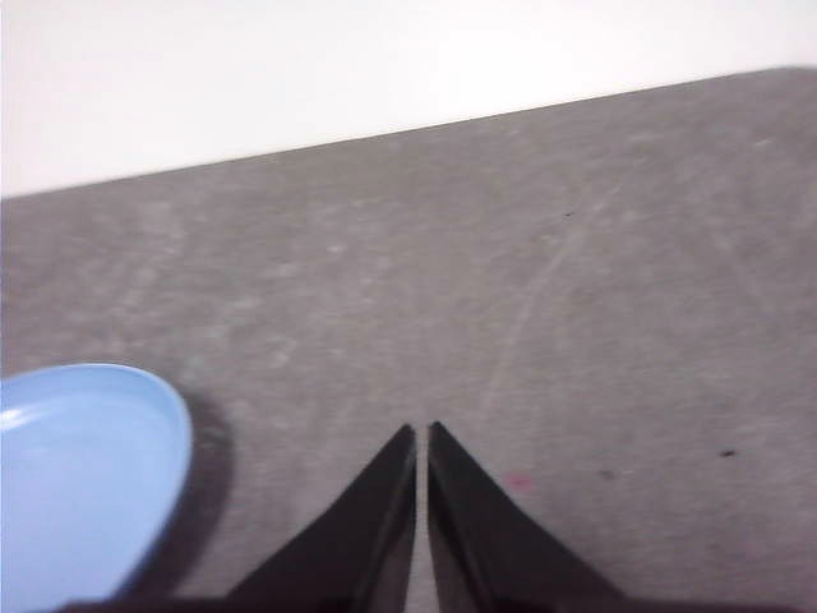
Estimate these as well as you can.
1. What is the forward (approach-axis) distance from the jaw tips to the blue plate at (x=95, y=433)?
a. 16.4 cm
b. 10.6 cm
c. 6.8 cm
a.
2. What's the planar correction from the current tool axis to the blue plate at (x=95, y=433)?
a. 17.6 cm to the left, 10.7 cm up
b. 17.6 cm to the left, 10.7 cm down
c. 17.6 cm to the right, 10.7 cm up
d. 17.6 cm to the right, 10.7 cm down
b.
